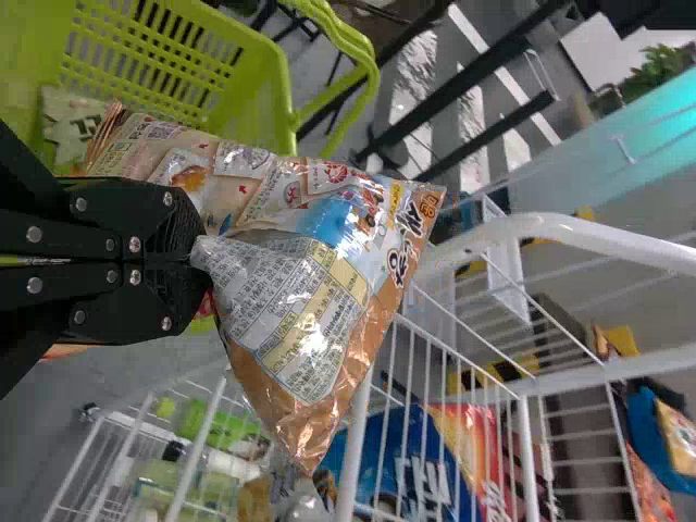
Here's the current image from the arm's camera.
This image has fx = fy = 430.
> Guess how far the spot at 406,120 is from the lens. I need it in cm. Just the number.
213.5
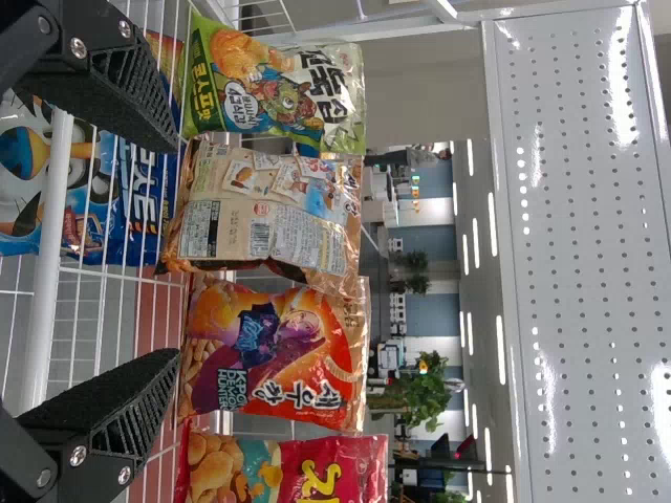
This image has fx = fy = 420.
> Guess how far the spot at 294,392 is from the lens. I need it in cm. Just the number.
40.9
